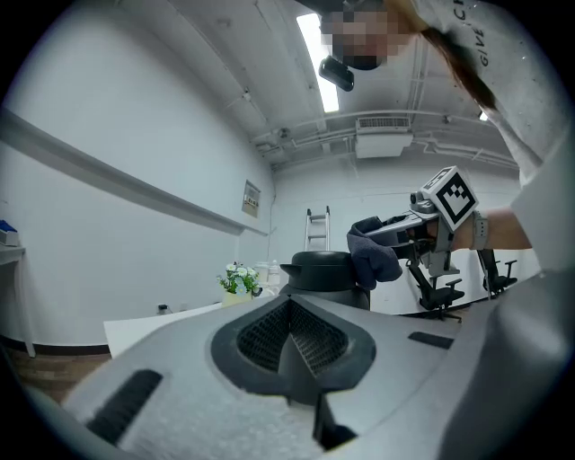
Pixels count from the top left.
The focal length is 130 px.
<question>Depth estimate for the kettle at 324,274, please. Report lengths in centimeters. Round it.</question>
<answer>Close to 15 centimeters.</answer>
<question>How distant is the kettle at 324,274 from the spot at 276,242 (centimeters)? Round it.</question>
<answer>~254 centimeters</answer>
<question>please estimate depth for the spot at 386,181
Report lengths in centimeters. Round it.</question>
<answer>Close to 219 centimeters.</answer>
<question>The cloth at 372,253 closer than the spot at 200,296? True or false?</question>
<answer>true</answer>
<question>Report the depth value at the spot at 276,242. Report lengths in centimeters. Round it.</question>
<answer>Roughly 267 centimeters.</answer>
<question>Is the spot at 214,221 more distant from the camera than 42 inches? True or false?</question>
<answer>true</answer>
